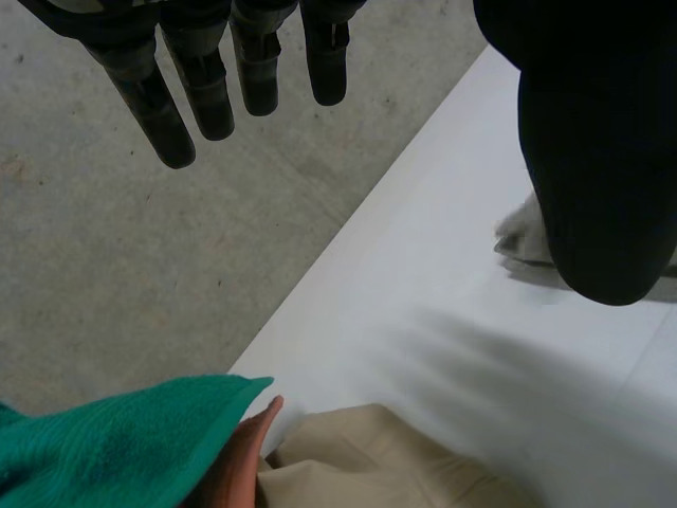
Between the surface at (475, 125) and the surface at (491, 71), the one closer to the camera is the surface at (475, 125).
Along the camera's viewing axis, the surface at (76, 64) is 56 centimeters out.
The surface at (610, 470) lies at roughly 18 centimeters from the camera.
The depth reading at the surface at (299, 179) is 68 centimeters.
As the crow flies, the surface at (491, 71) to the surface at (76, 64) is 60 centimeters.
